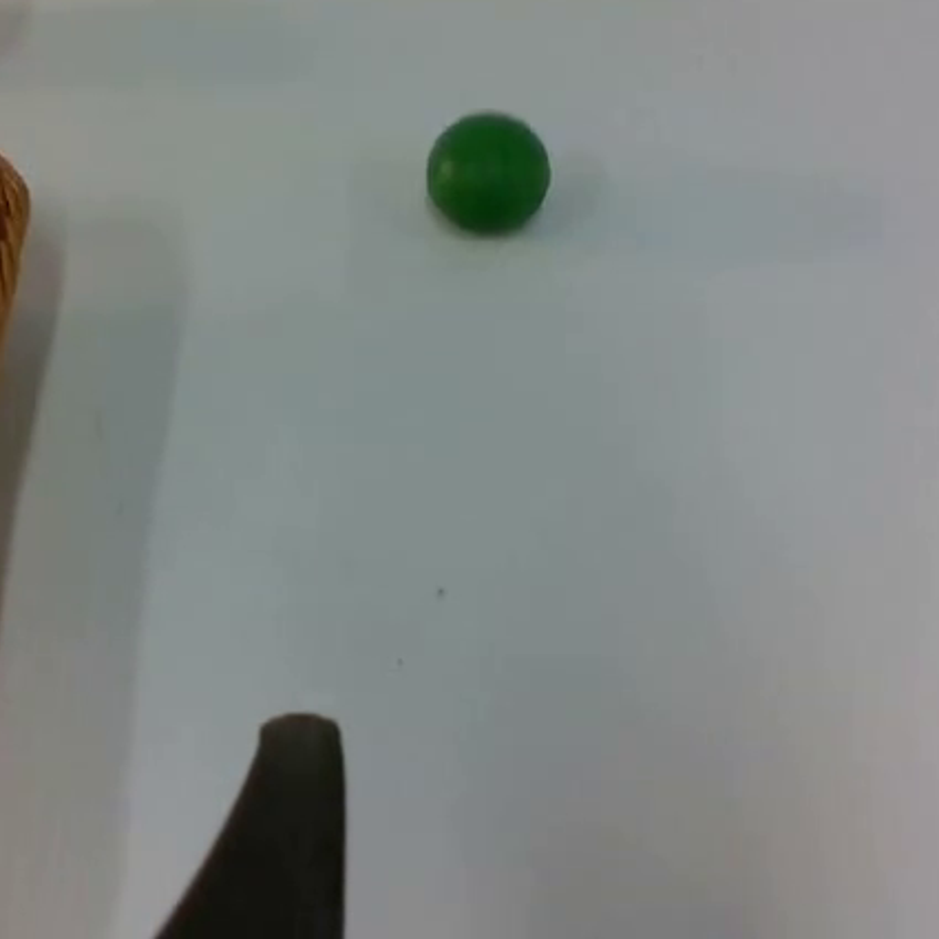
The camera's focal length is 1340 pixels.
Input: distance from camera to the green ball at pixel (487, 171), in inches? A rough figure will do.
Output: 19 in.
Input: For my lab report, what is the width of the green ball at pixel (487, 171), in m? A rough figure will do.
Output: 0.04 m.
